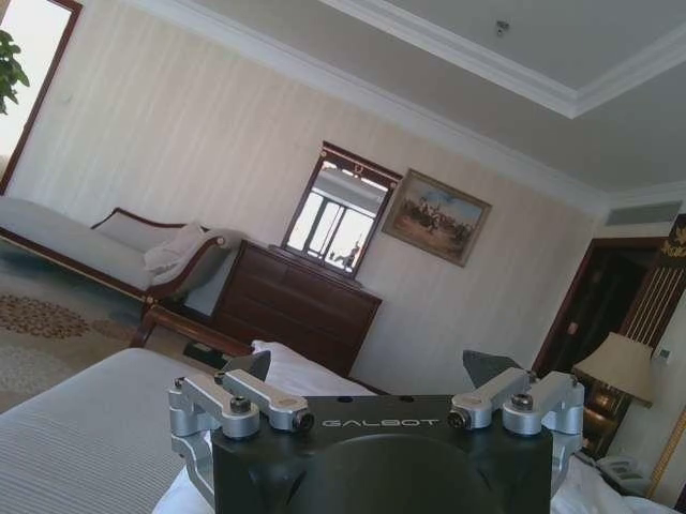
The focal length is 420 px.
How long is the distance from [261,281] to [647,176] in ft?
9.725

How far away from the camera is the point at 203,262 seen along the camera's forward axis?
305.9 cm

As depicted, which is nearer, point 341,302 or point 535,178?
point 341,302

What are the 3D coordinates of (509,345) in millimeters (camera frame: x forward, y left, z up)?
(3794, -1495, -750)

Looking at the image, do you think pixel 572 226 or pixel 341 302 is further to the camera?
pixel 572 226

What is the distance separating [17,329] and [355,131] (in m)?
2.775

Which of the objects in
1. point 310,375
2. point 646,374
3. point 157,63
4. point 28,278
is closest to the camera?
point 310,375

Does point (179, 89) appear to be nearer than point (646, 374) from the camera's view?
No

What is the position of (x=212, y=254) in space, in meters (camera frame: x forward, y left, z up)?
(3.108, 0.963, 0.058)

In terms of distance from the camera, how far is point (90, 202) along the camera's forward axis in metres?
3.620

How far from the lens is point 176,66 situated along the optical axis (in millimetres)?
3587

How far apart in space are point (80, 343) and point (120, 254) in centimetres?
87.4

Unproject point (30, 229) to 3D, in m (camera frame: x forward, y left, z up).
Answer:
(2.937, 2.191, 0.228)

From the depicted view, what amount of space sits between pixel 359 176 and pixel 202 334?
7.507 ft

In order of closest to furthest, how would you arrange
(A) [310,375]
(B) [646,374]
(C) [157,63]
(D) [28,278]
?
1. (A) [310,375]
2. (B) [646,374]
3. (D) [28,278]
4. (C) [157,63]

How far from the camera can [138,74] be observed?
357.7 centimetres

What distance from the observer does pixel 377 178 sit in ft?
11.948

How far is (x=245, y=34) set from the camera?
3552mm

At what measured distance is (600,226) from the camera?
3.702 metres

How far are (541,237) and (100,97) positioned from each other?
4.023m

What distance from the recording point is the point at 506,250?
12.327ft

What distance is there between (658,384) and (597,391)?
12.69 inches

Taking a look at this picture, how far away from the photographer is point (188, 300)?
3.649 meters
